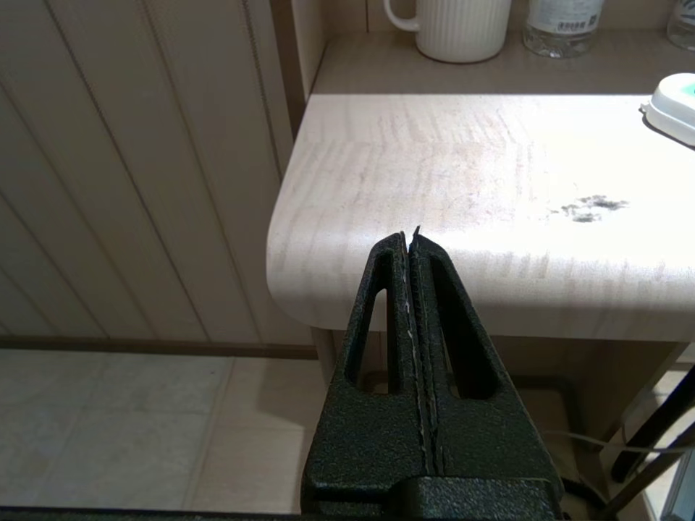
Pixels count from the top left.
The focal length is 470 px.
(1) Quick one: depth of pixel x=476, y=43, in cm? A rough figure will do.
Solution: About 46 cm.
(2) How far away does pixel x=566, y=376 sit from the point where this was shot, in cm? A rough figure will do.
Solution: The depth is 104 cm.
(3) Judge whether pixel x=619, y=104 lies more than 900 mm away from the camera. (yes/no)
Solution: no
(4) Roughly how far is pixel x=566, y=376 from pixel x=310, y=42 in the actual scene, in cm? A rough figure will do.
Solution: About 91 cm.
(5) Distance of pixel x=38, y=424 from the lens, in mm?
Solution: Maybe 1154 mm.
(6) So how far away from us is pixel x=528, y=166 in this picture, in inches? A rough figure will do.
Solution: Close to 14 in.
